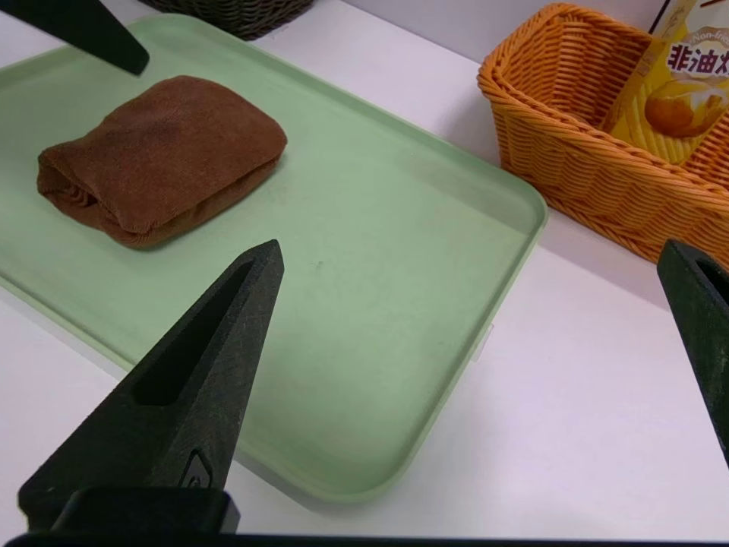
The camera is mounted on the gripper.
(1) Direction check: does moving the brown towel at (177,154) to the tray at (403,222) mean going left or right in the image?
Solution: right
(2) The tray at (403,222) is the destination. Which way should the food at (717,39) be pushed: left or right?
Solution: left
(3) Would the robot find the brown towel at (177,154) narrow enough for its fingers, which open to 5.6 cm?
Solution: No.
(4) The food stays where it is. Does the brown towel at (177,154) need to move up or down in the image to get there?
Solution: up
